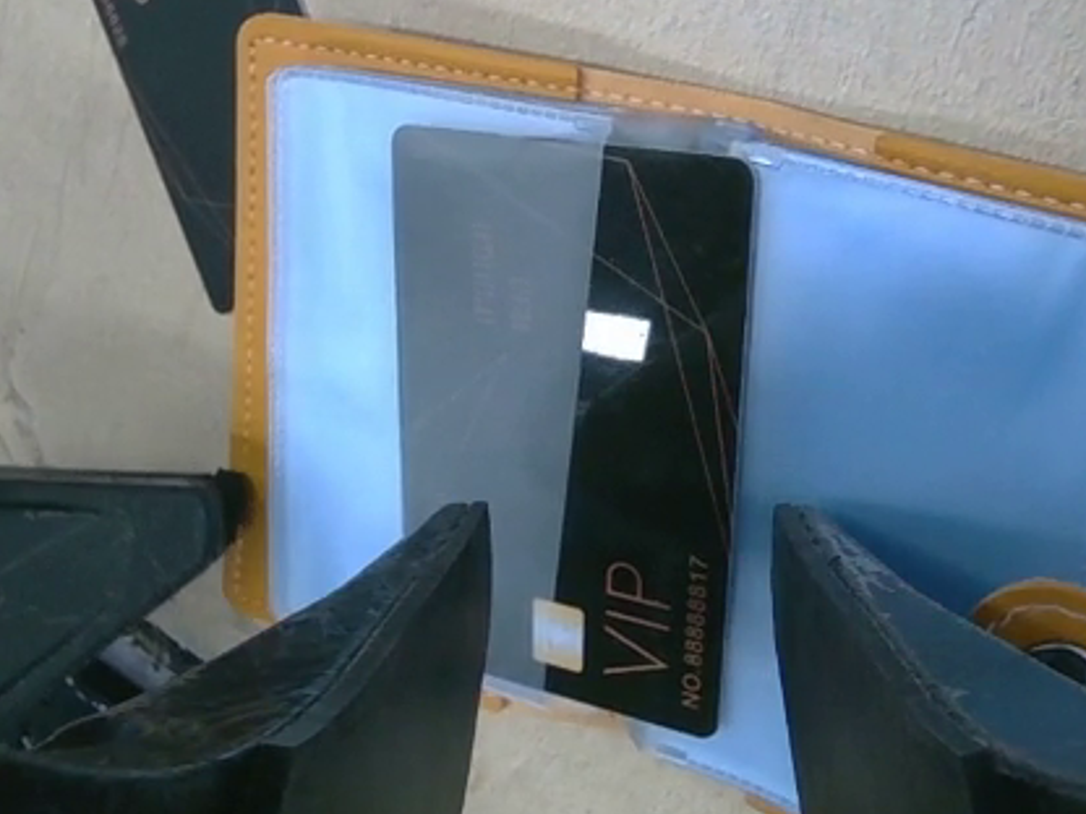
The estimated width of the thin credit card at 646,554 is 2.4cm.
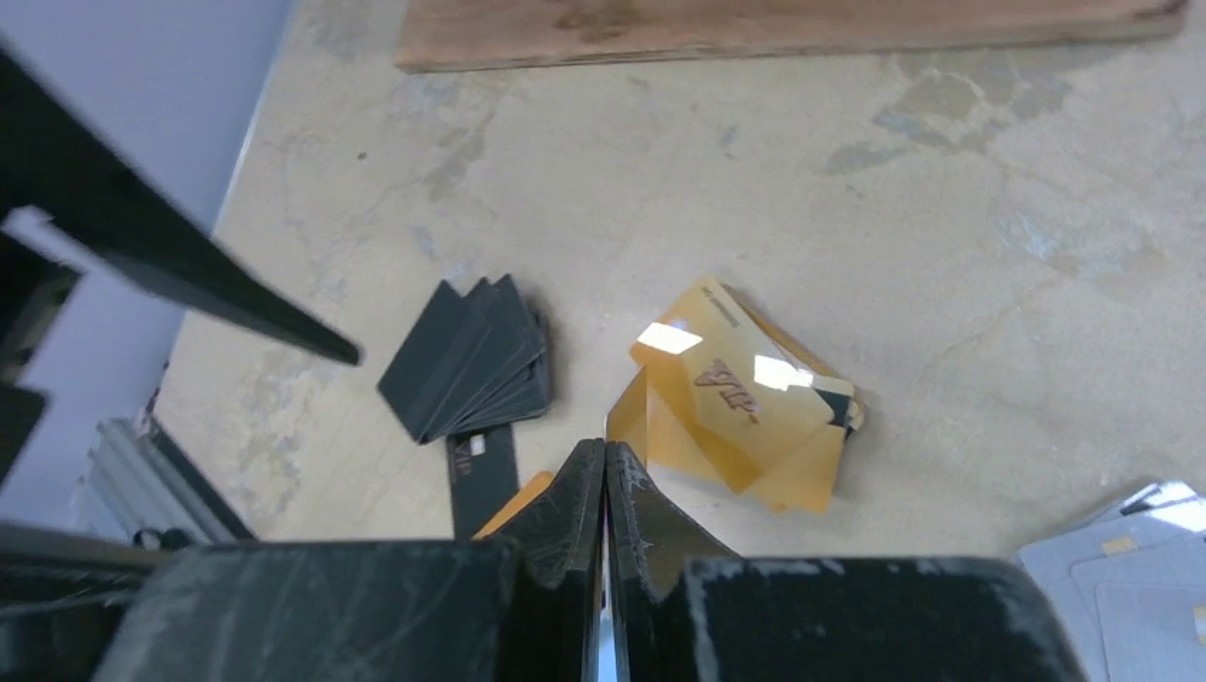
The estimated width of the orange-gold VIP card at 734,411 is 7.2cm.
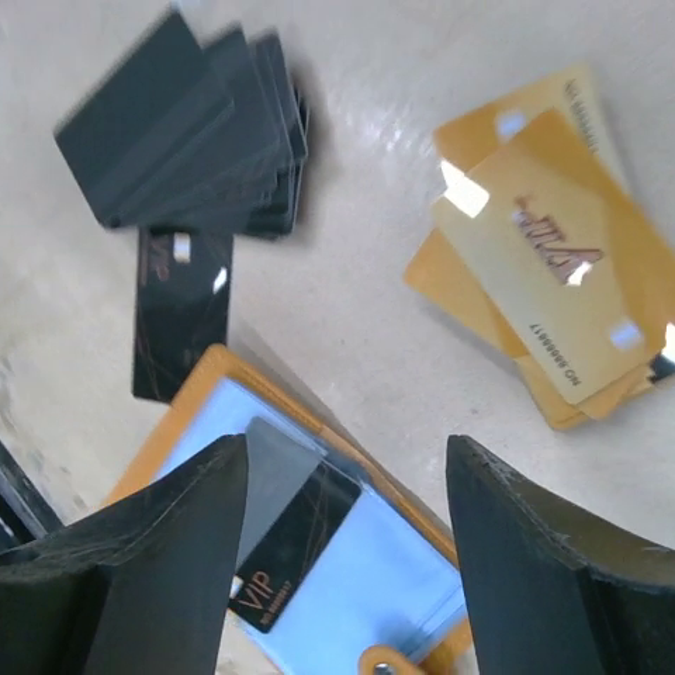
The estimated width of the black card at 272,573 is 2.3cm.
